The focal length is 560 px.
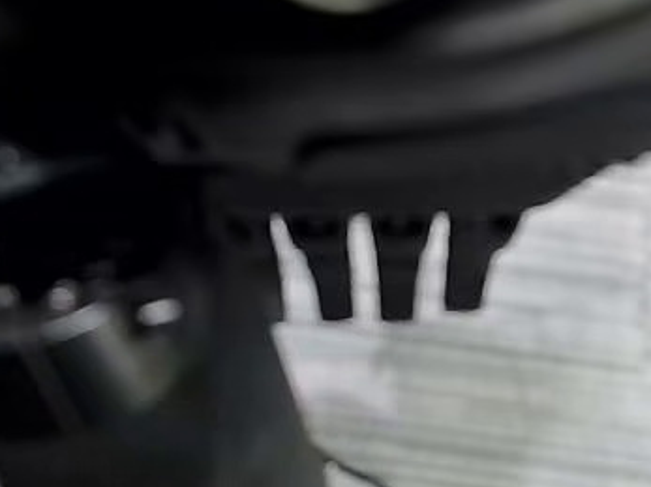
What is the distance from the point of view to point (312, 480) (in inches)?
2.90

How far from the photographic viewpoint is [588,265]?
60.8 centimetres

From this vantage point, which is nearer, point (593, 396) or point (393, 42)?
point (393, 42)

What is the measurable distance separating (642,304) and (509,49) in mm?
638

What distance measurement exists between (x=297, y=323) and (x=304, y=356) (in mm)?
39

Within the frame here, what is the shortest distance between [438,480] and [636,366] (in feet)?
0.819

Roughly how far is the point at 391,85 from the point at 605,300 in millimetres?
625

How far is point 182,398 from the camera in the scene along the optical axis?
62 mm

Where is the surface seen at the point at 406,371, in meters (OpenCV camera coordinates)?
(0.087, 0.139, 0.594)

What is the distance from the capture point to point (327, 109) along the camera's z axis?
0.054 m

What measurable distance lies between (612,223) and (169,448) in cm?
66.0

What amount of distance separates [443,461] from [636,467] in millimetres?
203

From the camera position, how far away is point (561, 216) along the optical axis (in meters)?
0.633

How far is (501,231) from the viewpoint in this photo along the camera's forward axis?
0.320 ft

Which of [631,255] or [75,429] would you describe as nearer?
[75,429]

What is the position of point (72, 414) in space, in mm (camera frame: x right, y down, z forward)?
(-27, 18, 61)

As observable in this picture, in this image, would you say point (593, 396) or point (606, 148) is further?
point (593, 396)

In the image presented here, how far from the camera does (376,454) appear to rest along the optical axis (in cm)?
56.7

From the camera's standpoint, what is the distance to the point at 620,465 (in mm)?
529

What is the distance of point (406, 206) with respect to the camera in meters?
0.065

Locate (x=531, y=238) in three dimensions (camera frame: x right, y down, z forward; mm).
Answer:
(236, -7, 628)
